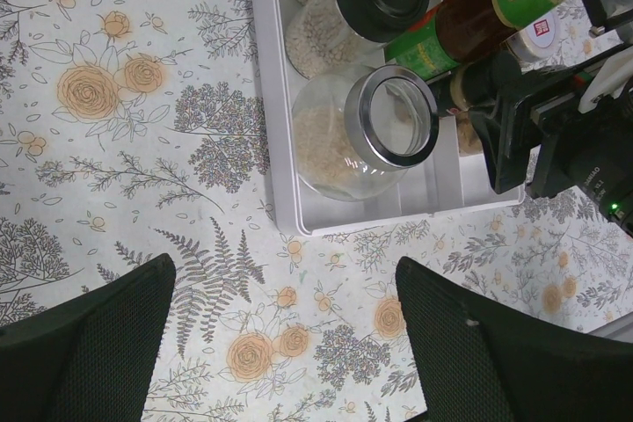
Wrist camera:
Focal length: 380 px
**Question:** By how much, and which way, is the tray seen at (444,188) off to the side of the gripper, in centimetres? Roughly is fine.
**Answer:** 16 cm right

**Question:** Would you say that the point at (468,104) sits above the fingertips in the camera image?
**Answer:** yes

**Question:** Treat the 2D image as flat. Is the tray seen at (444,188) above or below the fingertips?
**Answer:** above

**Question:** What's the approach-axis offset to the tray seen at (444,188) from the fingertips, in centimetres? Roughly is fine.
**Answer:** 19 cm

